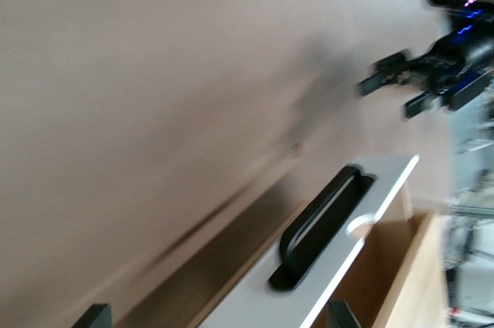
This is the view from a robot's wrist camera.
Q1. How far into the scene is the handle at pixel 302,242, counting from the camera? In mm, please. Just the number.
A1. 344

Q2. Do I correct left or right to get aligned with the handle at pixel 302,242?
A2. right

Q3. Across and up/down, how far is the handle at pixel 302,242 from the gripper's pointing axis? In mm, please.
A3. right 65 and down 20

